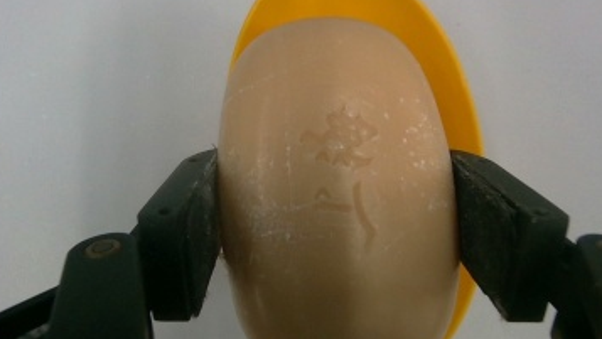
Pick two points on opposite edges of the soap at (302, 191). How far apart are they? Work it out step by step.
True size ≈ 5.6 cm
Endpoints: (219, 197), (453, 182)
Apparent size = √((453 − 219)² + (197 − 182)²) = 234 px
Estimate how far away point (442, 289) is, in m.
0.08
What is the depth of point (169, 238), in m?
0.07
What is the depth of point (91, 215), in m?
0.16
